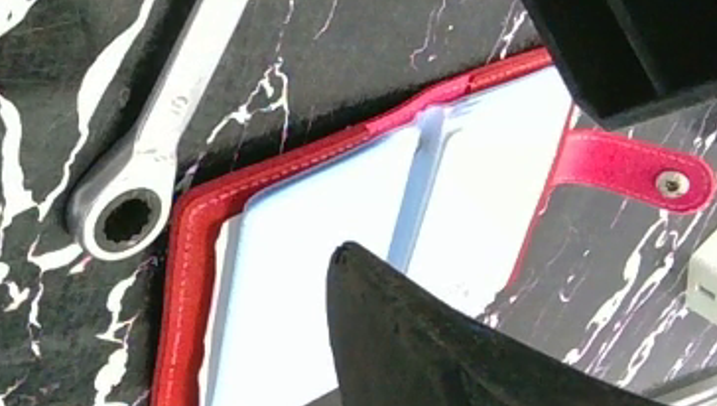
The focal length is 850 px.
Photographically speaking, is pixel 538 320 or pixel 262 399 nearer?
pixel 262 399

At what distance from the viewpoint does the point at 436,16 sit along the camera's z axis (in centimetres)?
22.4

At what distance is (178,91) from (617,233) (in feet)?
0.93

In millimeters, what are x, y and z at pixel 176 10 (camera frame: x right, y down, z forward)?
(-35, -38, 162)

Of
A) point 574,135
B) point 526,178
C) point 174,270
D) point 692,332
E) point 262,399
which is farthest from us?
point 692,332

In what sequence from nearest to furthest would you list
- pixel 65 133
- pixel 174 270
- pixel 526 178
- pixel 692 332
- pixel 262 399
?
1. pixel 65 133
2. pixel 174 270
3. pixel 262 399
4. pixel 526 178
5. pixel 692 332

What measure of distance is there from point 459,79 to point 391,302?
13.9 centimetres

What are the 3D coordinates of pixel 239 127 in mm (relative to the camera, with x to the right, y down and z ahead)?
(-27, -17, 194)

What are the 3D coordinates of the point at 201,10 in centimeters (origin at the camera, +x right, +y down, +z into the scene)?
(-3.1, -3.8, 16.4)

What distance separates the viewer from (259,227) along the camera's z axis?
200mm

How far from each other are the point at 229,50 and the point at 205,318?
0.07 meters

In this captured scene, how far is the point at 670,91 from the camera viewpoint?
0.493 ft

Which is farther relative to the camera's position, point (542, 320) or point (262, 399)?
point (542, 320)

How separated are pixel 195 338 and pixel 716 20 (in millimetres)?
134

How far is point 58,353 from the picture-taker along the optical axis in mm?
192

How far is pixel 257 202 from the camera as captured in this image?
194 millimetres

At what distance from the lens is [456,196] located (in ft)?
0.86

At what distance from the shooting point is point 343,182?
0.709 feet

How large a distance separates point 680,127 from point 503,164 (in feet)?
0.49

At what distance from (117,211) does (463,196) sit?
0.393ft

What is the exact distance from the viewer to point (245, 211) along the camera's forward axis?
19.2 centimetres

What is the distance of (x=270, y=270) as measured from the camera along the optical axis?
213 millimetres
